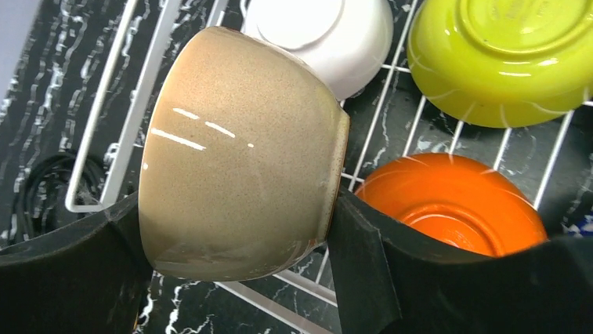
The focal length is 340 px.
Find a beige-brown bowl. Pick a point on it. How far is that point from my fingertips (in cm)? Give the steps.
Where the fingertips would meet: pixel (243, 189), depth: about 14.9 cm
Beige-brown bowl: pixel (247, 130), depth: about 10.5 cm
Ahead = object depth - fingertip depth = 10.5 - 14.9 = -4.4 cm
Right of the fingertips: about 0.4 cm
Down from the fingertips: about -2.3 cm
Distance = sqrt(ahead^2 + right^2 + down^2) = sqrt((-4.4)^2 + 0.4^2 + (-2.3)^2) = 5.0 cm
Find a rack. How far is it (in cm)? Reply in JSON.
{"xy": [310, 286], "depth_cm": 28.9}
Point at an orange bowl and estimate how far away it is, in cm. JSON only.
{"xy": [437, 190], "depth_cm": 18.2}
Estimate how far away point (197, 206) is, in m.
0.103
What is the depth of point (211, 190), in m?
0.103
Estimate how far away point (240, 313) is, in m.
0.316
